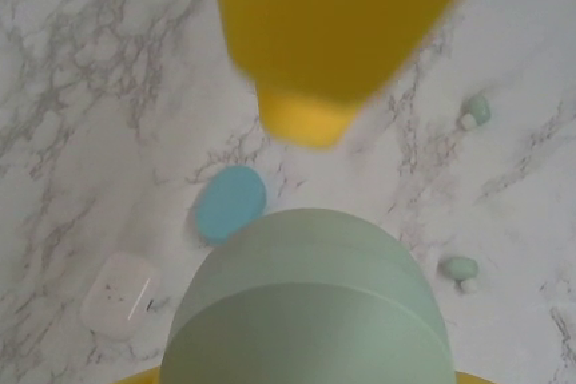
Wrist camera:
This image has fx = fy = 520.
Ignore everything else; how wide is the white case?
4.2 cm
